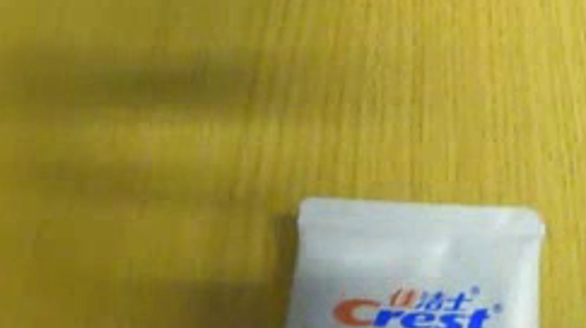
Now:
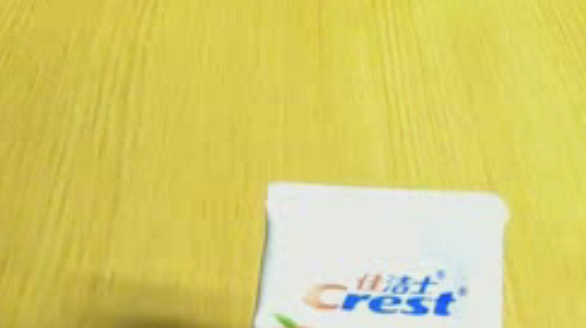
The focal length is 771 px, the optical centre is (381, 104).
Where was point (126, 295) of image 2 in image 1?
out of view
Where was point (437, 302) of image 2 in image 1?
moved
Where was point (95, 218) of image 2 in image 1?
out of view
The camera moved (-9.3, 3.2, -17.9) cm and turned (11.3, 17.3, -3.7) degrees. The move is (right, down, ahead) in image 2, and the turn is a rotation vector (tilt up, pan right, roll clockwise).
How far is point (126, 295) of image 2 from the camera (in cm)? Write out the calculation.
Match in image 1: out of view, so can't triangulate
Depth by eye ≈ 24.9 cm
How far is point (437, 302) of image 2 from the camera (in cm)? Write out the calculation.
Match in image 1: it moved, so can't triangulate
Depth by eye ≈ 13.6 cm
